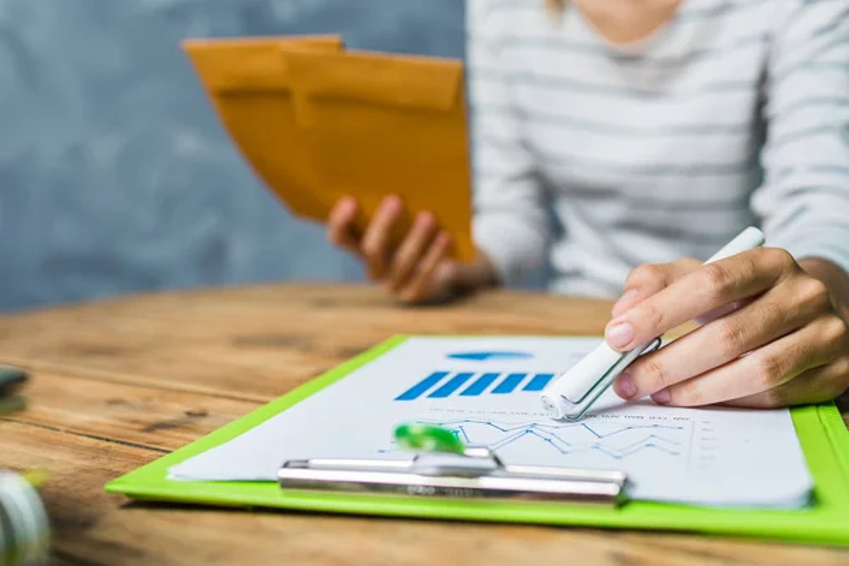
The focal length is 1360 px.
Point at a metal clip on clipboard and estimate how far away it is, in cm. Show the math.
Location: (453, 473)
Edge pixels: (280, 467), (626, 481)
Apparent size = √((626 - 280)² + (481 - 467)²) = 346 px
Actual size ≈ 10.8 cm
Depth = focal length × actual size / apparent size = 1360 × 10.8 / 346 = 42.5 cm
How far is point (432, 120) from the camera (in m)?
0.725
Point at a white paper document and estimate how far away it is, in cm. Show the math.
Location: (522, 428)
Edge pixels: (171, 467), (800, 450)
Apparent size = √((800 - 171)² + (467 - 450)²) = 629 px
Actual size ≈ 22.4 cm
Depth = focal length × actual size / apparent size = 1360 × 22.4 / 629 = 48.4 cm
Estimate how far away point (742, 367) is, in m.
0.496
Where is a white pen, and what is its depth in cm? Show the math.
Location: (609, 360)
Edge pixels: (549, 413), (759, 229)
Apparent size = √((759 - 549)² + (413 - 229)²) = 279 px
Actual size ≈ 10.1 cm
Depth = focal length × actual size / apparent size = 1360 × 10.1 / 279 = 49.2 cm
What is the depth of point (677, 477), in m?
0.428
